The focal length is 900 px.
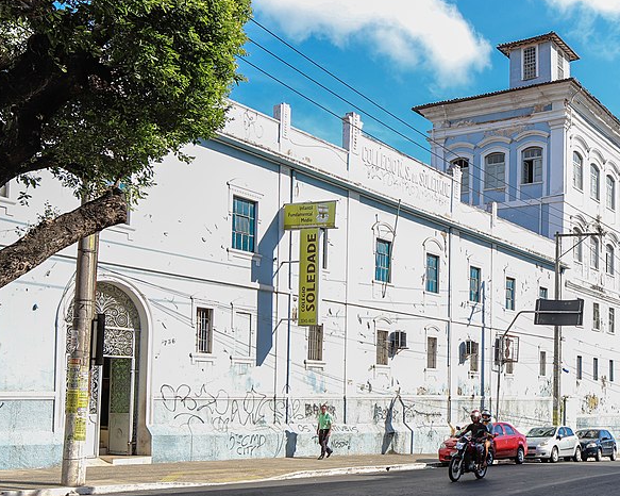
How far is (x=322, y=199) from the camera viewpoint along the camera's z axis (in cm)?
2840

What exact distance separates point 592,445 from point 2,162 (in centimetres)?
3106

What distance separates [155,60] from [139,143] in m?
1.69

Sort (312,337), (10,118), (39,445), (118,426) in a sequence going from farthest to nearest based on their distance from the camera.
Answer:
1. (312,337)
2. (118,426)
3. (39,445)
4. (10,118)

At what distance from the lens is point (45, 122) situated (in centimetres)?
1268

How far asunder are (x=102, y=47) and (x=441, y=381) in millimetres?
25149

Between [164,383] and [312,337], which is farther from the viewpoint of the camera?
[312,337]

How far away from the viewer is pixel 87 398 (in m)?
15.8

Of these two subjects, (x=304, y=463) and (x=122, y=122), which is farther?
(x=304, y=463)

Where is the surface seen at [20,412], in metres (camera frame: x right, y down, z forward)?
(-5.89, 3.35, 18.45)

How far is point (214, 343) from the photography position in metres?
23.7

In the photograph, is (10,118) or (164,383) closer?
(10,118)

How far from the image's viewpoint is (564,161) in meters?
46.0

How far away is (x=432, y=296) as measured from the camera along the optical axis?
34.3m

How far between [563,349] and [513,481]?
91.8 ft

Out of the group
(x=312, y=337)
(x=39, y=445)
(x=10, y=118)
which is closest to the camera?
(x=10, y=118)

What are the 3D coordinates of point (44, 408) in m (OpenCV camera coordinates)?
(-5.57, 3.36, 18.95)

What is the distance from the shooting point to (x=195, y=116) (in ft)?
43.5

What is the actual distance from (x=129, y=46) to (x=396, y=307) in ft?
69.5

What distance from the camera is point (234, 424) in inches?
943

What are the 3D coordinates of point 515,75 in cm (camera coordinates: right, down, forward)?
(1142, -961, 4994)

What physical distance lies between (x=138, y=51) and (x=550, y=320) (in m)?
30.7

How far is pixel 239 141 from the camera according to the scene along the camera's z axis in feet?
80.9
